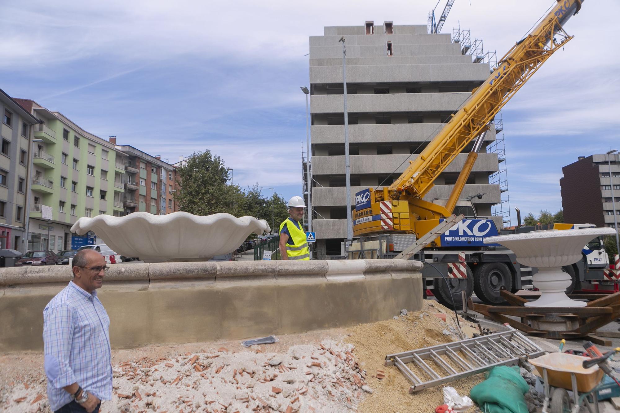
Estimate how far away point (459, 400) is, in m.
4.207
